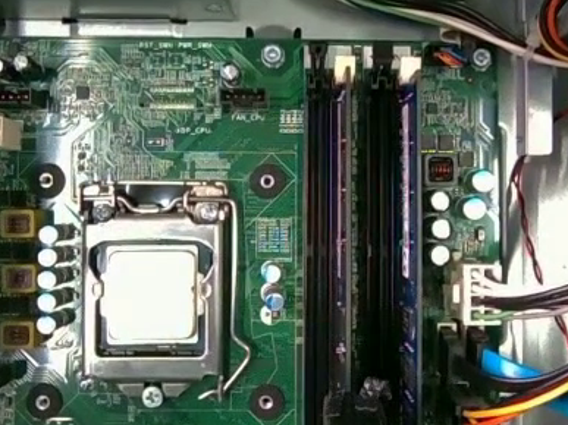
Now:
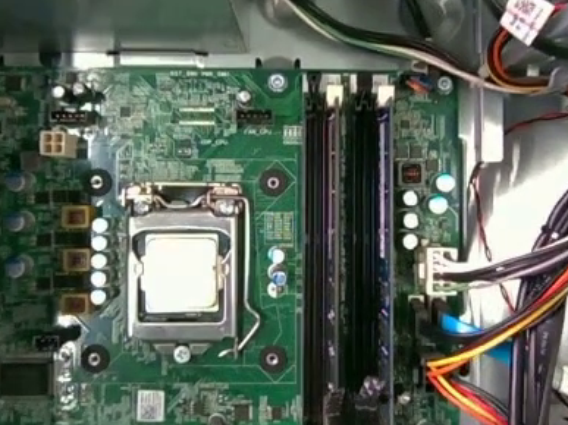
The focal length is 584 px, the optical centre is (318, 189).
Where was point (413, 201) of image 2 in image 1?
[443, 204]
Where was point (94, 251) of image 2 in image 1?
[41, 267]
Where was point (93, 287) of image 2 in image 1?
[40, 313]
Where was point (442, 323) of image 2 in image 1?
[482, 361]
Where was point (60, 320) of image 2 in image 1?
[0, 353]
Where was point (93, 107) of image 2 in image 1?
[42, 87]
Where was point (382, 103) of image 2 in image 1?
[405, 79]
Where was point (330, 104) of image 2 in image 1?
[340, 81]
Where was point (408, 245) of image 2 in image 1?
[437, 260]
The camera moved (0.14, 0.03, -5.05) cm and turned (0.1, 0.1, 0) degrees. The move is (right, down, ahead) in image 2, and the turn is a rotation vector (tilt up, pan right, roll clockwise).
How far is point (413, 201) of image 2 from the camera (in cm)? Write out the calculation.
Match in image 1: (443, 204)
Lens distortion: small
Without the rotation = (443, 204) rotated by (-0.1, -0.1, 0) degrees = (442, 205)
Shift in x = 442 − 413 = 29 px
Pixels from centre = 442 − 318 = 124 px
Depth = (focal length × move right − pixels from centre × move ahead) / shift = (584 × 0.14 − 124 × (-5.05)) / 29 = (81.76 − (-626.2)) / 29 = 707.96 / 29 = 24.4 cm
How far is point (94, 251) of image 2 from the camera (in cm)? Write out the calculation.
Match in image 1: (41, 267)
Lens distortion: small
Without the rotation = (41, 267) rotated by (-0.1, -0.1, 0) degrees = (40, 268)
Shift in x = 40 − 94 = -54 px
Pixels from centre = 40 − 318 = -278 px
Depth = (focal length × move right − pixels from centre × move ahead) / shift = (584 × 0.14 − (-278) × (-5.05)) / (-54) = (81.76 − 1403.9) / (-54) = -1322.14 / (-54) = 24.5 cm
